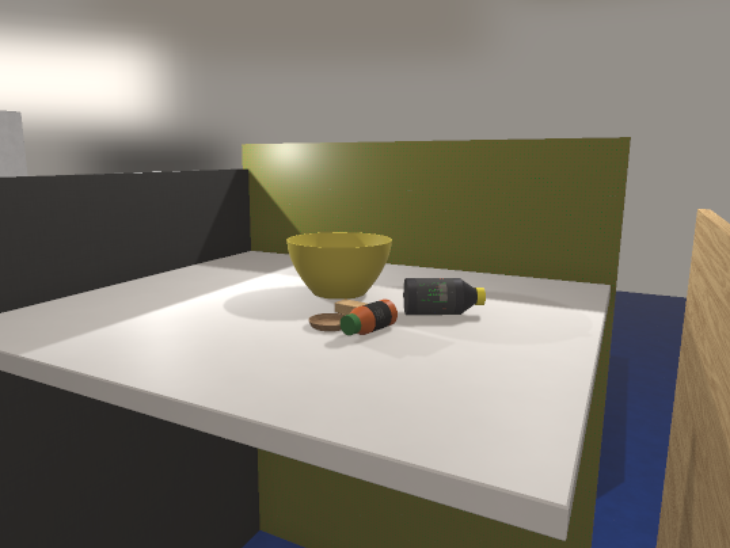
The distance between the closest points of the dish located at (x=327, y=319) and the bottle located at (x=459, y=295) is 97 mm.
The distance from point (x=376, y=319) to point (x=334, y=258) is 187 mm.
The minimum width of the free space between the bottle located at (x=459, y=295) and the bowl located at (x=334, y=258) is 76 mm.
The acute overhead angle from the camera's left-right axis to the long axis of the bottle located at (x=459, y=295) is 3 deg.
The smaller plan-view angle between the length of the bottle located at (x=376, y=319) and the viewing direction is 40 deg.
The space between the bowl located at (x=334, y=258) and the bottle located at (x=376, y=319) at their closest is 120 mm.
